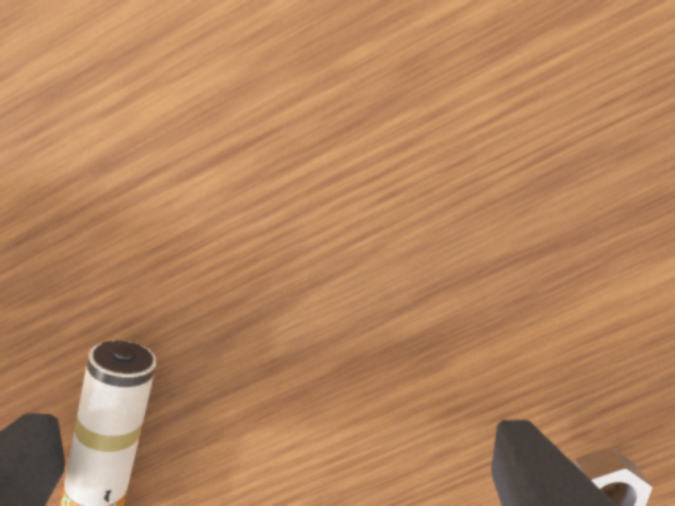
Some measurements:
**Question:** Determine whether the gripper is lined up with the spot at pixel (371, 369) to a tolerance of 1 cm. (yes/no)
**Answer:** no

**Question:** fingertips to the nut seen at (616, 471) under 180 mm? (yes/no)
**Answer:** yes

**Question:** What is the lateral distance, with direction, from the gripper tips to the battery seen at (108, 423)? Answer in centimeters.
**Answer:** Estimate: 3.6 cm to the left.

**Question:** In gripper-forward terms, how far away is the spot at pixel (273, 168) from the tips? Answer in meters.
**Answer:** Roughly 0.010 m.

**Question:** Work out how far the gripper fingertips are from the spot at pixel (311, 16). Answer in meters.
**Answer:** The fingertips are 0.093 m from the spot at pixel (311, 16).

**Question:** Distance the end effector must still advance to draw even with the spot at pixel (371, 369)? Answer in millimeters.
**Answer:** I'd say 9 mm.

